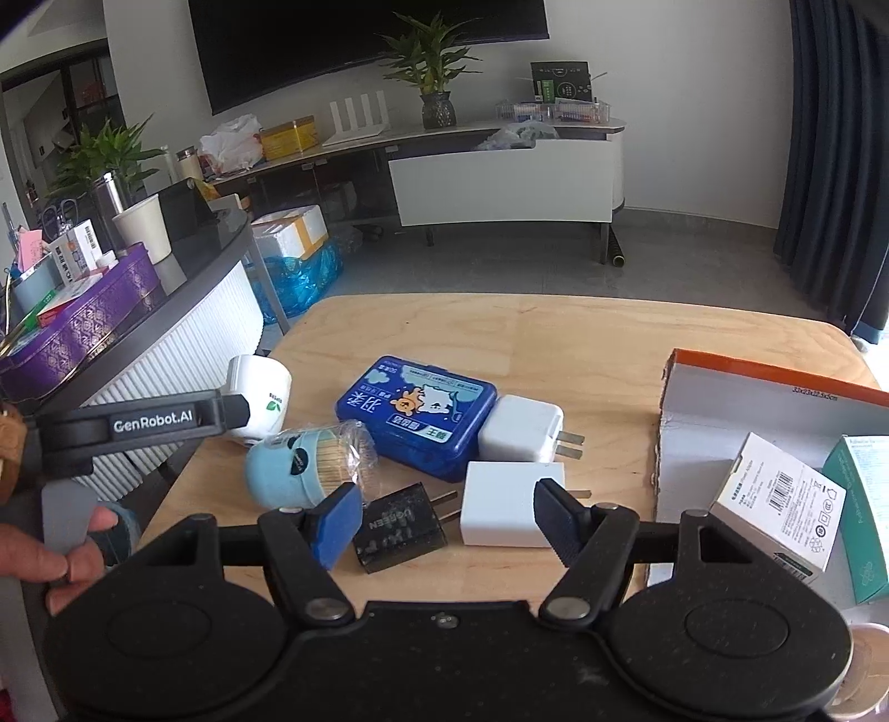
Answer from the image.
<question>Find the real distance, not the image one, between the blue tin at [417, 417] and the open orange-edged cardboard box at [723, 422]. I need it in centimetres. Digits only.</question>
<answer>18.8</answer>
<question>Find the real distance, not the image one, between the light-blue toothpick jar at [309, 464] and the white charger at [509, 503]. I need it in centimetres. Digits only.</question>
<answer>9.9</answer>
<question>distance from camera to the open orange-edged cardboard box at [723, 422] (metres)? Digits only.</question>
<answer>0.215</answer>
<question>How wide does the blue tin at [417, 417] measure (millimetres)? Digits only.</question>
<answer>61</answer>
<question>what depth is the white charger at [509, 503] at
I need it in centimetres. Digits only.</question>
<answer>18.4</answer>
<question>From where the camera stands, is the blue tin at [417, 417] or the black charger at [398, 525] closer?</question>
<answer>black charger</answer>
